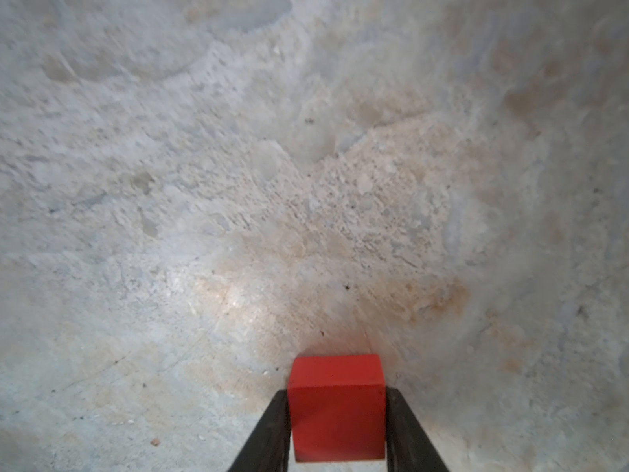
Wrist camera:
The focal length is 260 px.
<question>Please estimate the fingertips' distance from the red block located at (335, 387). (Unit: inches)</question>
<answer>0.6 in, roughly.</answer>
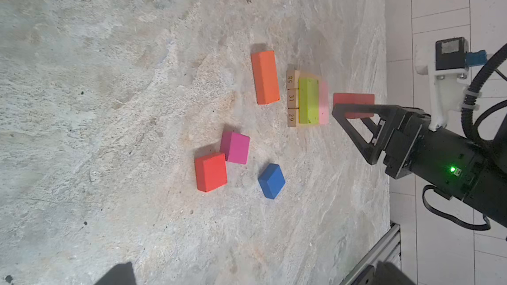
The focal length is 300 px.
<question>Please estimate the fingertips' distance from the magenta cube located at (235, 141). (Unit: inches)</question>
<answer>9.0 in, roughly.</answer>
